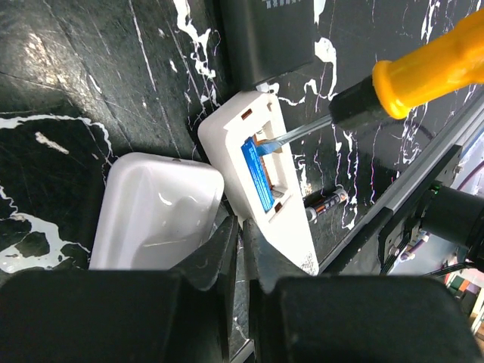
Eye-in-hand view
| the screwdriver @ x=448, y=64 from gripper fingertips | 10.5 cm |
